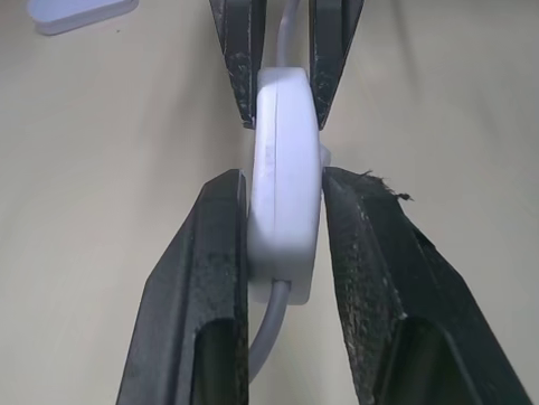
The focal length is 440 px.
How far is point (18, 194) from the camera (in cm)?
21.2
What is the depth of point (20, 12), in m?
0.324
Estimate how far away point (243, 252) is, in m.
0.075
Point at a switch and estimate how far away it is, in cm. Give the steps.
Pixel: (284, 158)
Edges: (253, 172), (321, 177)
Size in pixels = sqrt((321 - 253)**2 + (177 - 172)**2) = 68 px
Real size ~ 1.4 cm
Depth = focal length * real size / size in pixels = 440 * 1.4 / 68 = 9.1 cm
